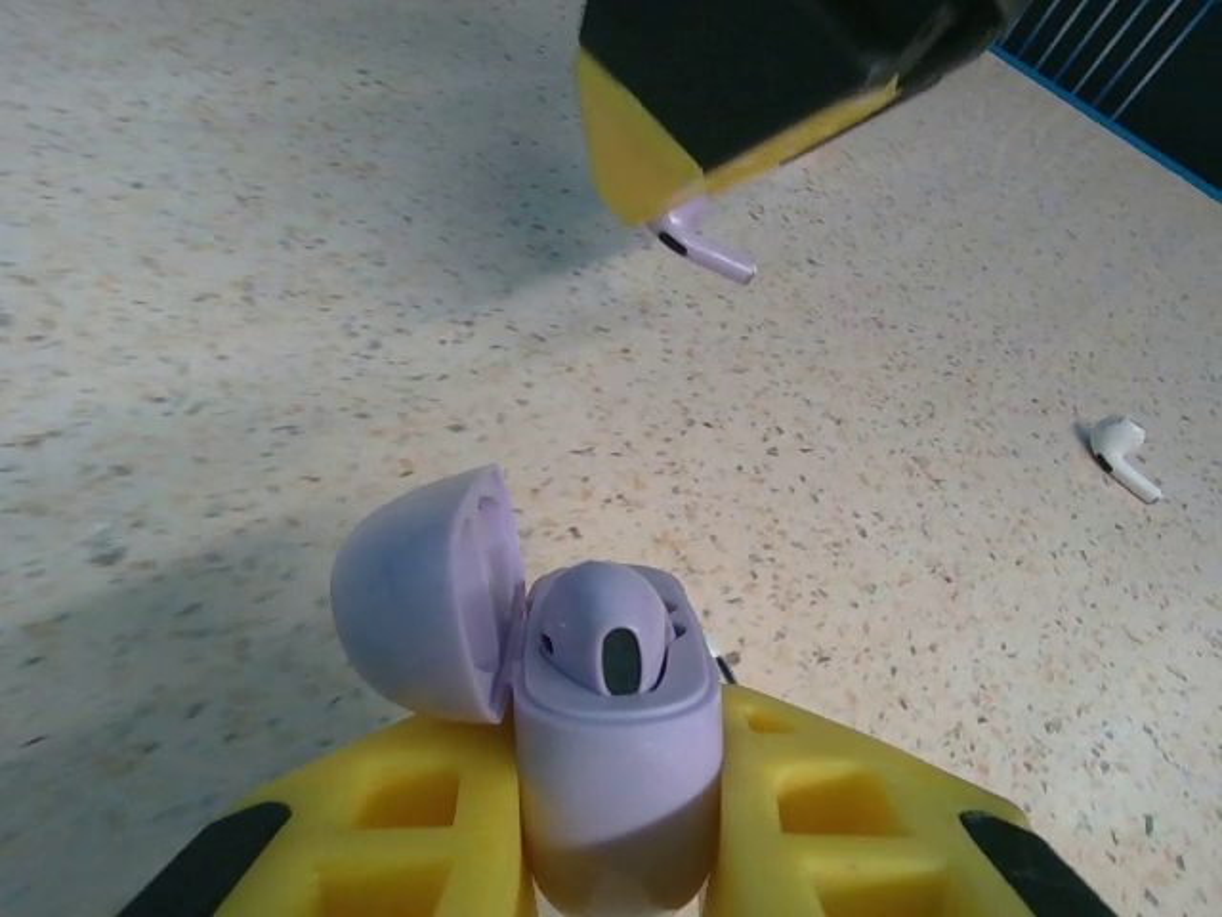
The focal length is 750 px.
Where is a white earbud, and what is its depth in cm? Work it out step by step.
Location: (1117, 438)
Edges: (1111, 416), (1131, 492)
Apparent size = √((1131 - 1111)² + (492 - 416)²) = 79 px
Real size ≈ 2.8 cm
Depth = focal length · real size / apparent size = 750 · 2.8 / 79 = 26.6 cm
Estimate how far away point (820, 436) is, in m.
0.233
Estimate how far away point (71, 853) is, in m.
0.119
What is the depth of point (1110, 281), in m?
0.368
